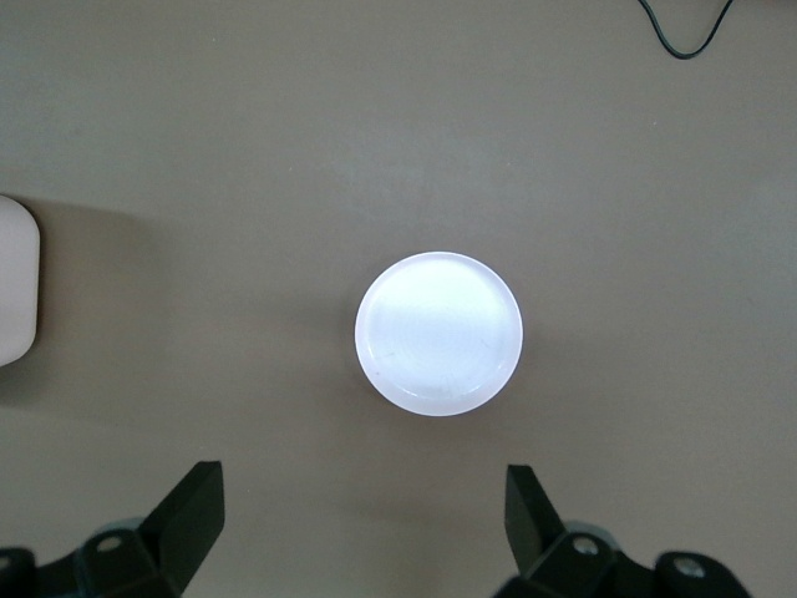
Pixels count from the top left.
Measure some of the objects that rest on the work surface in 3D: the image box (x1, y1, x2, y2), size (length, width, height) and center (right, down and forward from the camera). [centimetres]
1. white round plate: [355, 252, 523, 416]; [18.1, 18.0, 1.5]; [4.4, 4.0, 54.3] cm

